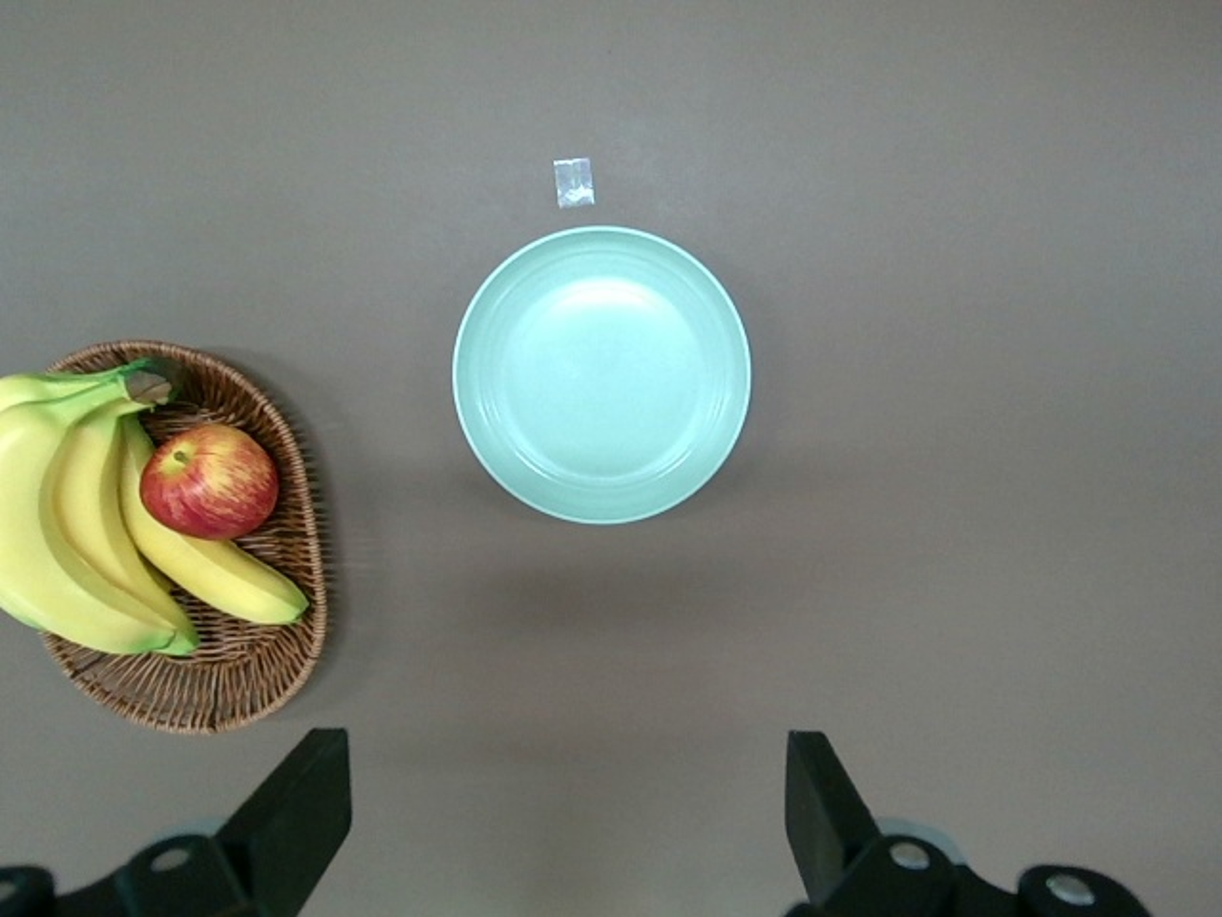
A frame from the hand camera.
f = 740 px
I need the brown wicker basket at column 243, row 673 at the small pale scrap. Do I move it left or right in the picture? Answer: Right
Is the pale mint-green plate at column 604, row 354 too wide for fingers limited to a 9 cm opening? Return a boolean. Answer: True
With the small pale scrap as the fixed target, is the brown wicker basket at column 243, row 673 moved down or up in the image? Answer: Up
